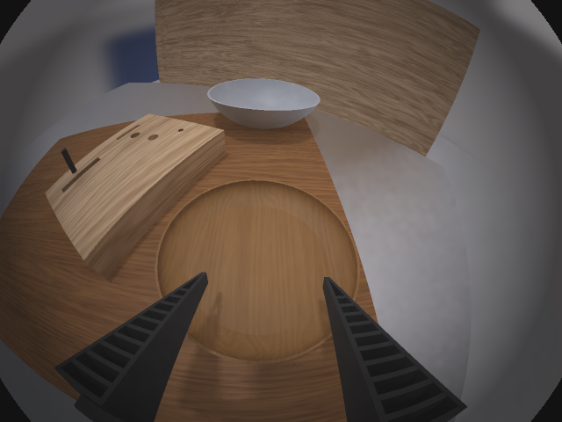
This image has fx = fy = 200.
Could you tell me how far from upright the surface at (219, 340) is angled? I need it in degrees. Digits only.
60
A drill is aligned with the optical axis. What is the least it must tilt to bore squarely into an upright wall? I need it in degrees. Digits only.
49
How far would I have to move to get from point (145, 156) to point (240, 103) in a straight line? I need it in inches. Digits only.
9
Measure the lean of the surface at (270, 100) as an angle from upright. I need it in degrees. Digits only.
49
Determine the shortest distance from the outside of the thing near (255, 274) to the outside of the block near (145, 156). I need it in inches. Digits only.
1
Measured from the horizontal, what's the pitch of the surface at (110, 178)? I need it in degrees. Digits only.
0
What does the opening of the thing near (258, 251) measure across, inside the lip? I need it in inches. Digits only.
6
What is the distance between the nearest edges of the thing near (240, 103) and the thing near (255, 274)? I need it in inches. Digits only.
4
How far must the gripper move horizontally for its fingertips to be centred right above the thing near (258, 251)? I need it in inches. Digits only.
1
